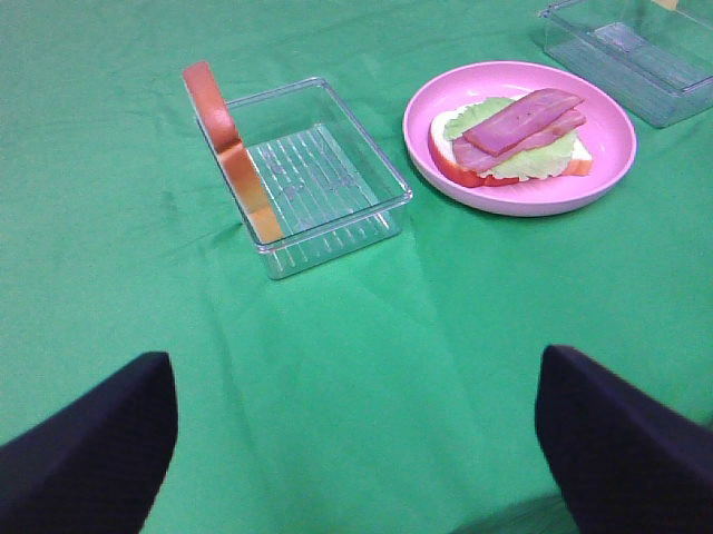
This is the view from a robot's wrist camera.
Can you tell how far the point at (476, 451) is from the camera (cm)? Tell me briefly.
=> In camera coordinates, the point at (476, 451) has a depth of 35.3 cm.
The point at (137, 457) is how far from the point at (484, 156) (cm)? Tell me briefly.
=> The 3D distance between the point at (484, 156) and the point at (137, 457) comes to 43.7 cm.
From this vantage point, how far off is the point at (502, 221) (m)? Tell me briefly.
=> The point at (502, 221) has a depth from the camera of 0.480 m.
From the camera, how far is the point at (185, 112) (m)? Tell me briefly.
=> The point at (185, 112) appears at a camera distance of 0.597 m.
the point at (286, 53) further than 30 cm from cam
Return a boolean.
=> true
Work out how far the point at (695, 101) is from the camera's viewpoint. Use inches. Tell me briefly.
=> The range from the camera to the point at (695, 101) is 21.7 in.
